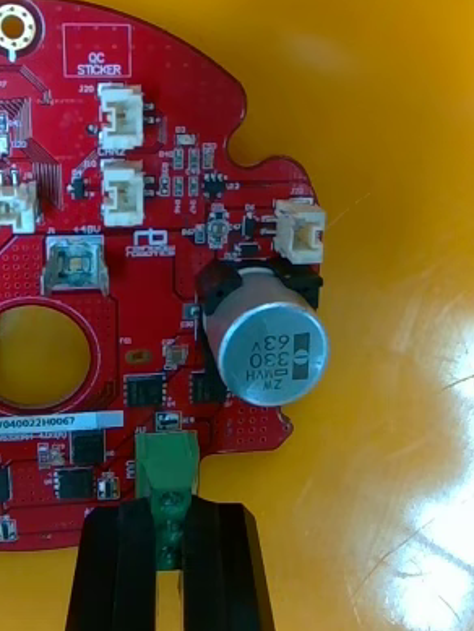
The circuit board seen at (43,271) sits 96 mm from the camera.
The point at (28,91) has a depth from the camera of 85 mm.
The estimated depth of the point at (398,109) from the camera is 108 mm.
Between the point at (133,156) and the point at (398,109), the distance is 47 mm.
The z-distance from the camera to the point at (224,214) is 99 mm.
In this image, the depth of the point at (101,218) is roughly 94 mm.
